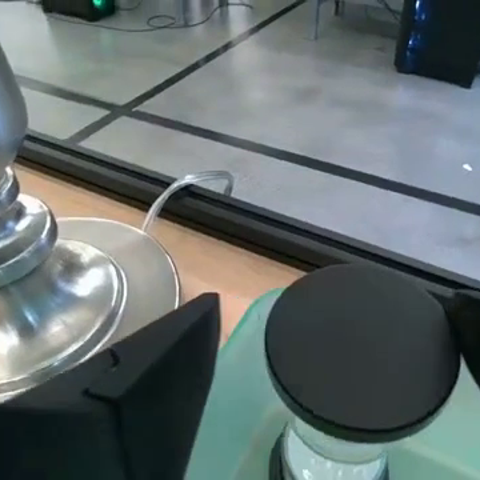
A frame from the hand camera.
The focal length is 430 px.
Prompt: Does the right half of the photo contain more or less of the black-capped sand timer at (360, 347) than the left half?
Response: More

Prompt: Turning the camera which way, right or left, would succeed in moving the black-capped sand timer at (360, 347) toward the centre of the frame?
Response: Right

